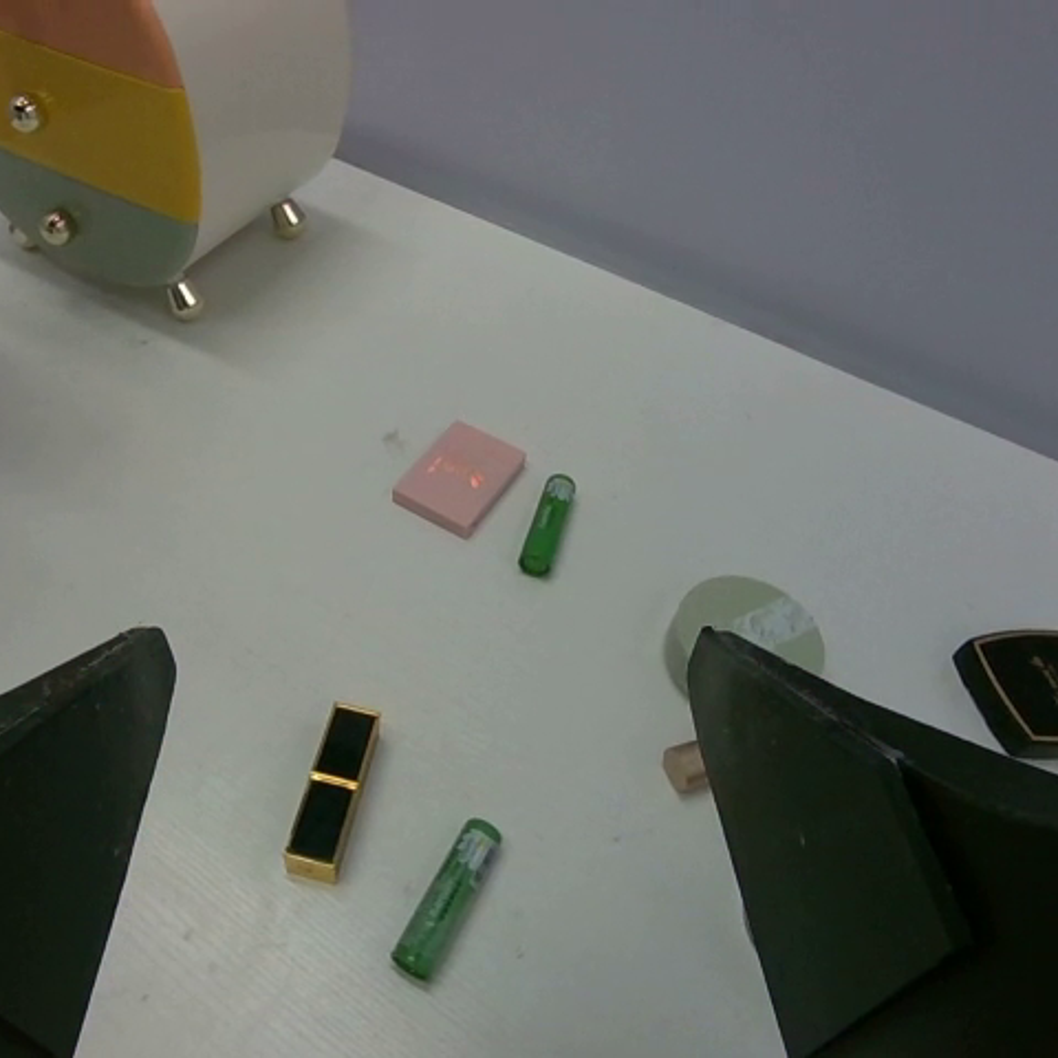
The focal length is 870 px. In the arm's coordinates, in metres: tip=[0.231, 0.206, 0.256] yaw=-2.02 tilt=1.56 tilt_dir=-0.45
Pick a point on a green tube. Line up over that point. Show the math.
Green tube: at (424, 942)
Going straight down, the gripper lands at: (387, 993)
Gap right in the picture ≈ 0.013 m
Gap up in the picture ≈ 0.016 m
Picture right, in the arm's axes = (cos(yaw), sin(yaw)) = (cos(-2.02), sin(-2.02)) = (-0.434, -0.901)
Picture up, in the arm's axes = (-sin(yaw), cos(yaw)) = (0.901, -0.434)
Move = gap right × picture right + gap up × picture up = 0.013 × (-0.434, -0.901) + 0.016 × (0.901, -0.434) = (0.009, -0.019) m
Goal = tip + move = (0.231, 0.206) + (0.009, -0.019) = (0.240, 0.187) m
Length of the move = √(0.009² + (-0.019)²) = 0.021 m
Lined up already (within 0.02 m)? 0.021 ≥ 0.02, so no
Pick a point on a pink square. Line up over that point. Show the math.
Pink square: at (455, 486)
Going straight down, the gripper lands at: (387, 993)
Gap right in the picture ≈ 0.030 m
Gap up in the picture ≈ 0.271 m
Picture right, in the arm's axes = (cos(yaw), sin(yaw)) = (cos(-2.02), sin(-2.02)) = (-0.434, -0.901)
Picture up, in the arm's axes = (-sin(yaw), cos(yaw)) = (0.901, -0.434)
Move = gap right × picture right + gap up × picture up = 0.030 × (-0.434, -0.901) + 0.271 × (0.901, -0.434) = (0.231, -0.145) m
Goal = tip + move = (0.231, 0.206) + (0.231, -0.145) = (0.462, 0.061) m
Length of the move = √(0.231² + (-0.145)²) = 0.273 m
Lined up already (within 0.02 m)? 0.273 ≥ 0.02, so no
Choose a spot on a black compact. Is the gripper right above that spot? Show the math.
Black compact: at (1041, 695)
Going straight down, the gripper lands at: (387, 993)
Gap right in the picture ≈ 0.328 m
Gap up in the picture ≈ 0.139 m
Picture right, in the arm's axes = (cos(yaw), sin(yaw)) = (cos(-2.02), sin(-2.02)) = (-0.434, -0.901)
Picture up, in the arm's axes = (-sin(yaw), cos(yaw)) = (0.901, -0.434)
Move = gap right × picture right + gap up × picture up = 0.328 × (-0.434, -0.901) + 0.139 × (0.901, -0.434) = (-0.017, -0.356) m
Goal = tip + move = (0.231, 0.206) + (-0.017, -0.356) = (0.214, -0.150) m
Length of the move = √((-0.017)² + (-0.356)²) = 0.356 m
Lined up (within 0.02 m)? 0.356 ≥ 0.02, so no
